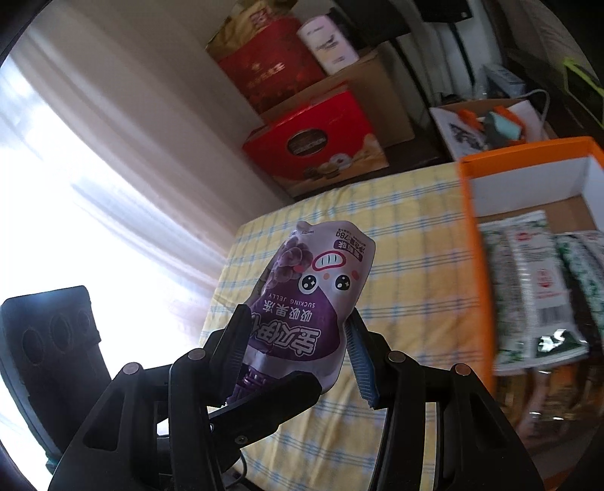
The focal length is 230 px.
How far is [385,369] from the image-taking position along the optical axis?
0.072 metres

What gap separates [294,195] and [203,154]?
33.6cm

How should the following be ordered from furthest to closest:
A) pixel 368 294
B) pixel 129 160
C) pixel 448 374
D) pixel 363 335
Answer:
pixel 129 160 > pixel 368 294 > pixel 363 335 > pixel 448 374

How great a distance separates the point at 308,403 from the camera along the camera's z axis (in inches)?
3.28

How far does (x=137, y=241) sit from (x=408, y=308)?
472mm

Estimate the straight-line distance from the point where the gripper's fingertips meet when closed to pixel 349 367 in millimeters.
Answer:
103

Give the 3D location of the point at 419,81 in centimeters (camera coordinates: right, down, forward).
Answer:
(39.7, -54.7, 52.2)

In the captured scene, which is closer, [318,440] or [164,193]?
[318,440]

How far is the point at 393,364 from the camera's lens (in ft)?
0.237

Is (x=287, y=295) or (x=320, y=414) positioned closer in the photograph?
(x=287, y=295)

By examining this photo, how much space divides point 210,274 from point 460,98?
984 millimetres

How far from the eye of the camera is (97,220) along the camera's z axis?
32.3 cm

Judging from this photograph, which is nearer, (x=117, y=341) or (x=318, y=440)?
(x=318, y=440)

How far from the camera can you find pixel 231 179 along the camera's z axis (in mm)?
484

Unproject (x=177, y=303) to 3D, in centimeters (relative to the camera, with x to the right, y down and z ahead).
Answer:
(-29.5, 13.1, 51.6)

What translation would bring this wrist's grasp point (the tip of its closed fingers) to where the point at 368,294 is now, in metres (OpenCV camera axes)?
(0.070, 0.006, 0.090)

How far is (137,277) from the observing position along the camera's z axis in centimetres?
43.3

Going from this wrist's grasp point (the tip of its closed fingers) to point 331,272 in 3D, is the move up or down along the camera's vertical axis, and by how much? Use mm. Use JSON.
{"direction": "up", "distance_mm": 25}

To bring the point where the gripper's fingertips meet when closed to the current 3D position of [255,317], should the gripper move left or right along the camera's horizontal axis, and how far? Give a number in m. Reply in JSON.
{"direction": "left", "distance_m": 0.023}

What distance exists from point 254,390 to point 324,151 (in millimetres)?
566

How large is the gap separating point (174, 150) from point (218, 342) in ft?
1.398

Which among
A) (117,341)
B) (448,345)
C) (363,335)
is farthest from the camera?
(117,341)

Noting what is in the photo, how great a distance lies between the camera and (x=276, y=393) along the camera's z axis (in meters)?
0.077

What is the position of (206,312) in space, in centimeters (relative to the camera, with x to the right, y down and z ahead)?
(-23.5, 16.1, 55.9)

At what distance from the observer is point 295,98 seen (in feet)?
1.684

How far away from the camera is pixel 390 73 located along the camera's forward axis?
607 millimetres

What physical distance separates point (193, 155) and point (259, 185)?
0.601 feet
